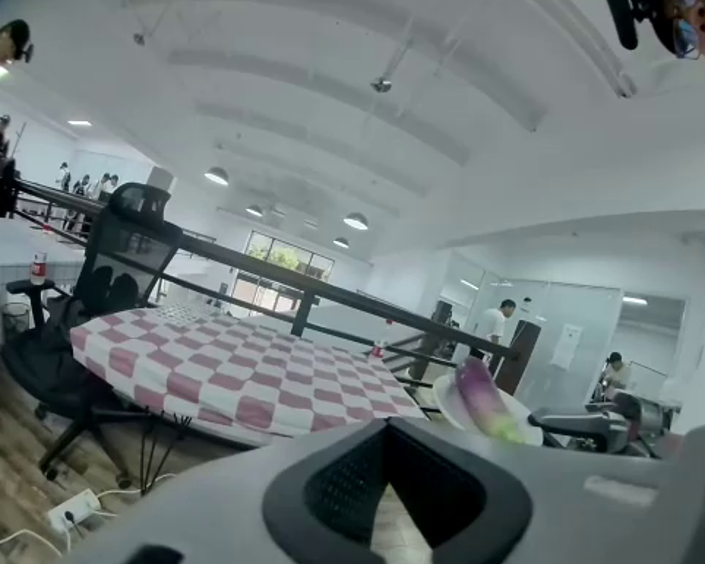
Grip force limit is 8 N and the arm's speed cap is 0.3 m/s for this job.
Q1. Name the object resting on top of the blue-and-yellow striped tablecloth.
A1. The tablecloth is pink-and-white checked.

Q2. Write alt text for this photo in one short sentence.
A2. A tilted wide-angle view of a bright white room with a checked table, a black office chair and a purple eggplant on a plate.

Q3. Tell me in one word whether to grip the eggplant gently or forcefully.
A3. Gently

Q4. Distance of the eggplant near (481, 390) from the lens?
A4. It's roughly 0.20 metres from the lens.

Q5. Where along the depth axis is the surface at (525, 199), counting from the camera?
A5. It's about 1.99 metres away.

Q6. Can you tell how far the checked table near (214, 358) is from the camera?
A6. The checked table near (214, 358) sits about 0.59 metres away.

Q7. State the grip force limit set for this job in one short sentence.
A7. The grip force limit is 8 N.

